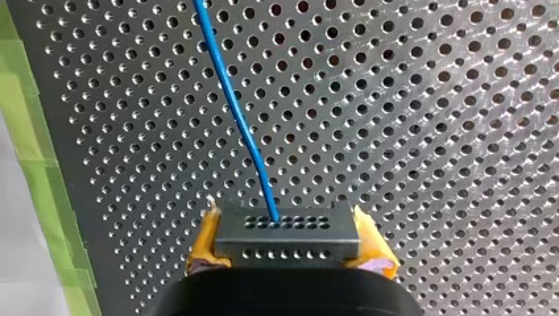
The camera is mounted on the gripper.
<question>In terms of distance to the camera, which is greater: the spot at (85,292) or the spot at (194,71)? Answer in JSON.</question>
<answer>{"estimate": "spot at (85,292)"}</answer>
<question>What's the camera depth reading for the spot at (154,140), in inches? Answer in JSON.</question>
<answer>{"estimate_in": 13.8}</answer>
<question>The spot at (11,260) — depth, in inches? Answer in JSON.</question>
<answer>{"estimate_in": 17.4}</answer>
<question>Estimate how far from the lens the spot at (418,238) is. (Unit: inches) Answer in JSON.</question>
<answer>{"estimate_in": 14.2}</answer>
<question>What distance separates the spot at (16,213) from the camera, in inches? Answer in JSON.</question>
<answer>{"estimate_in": 16.1}</answer>
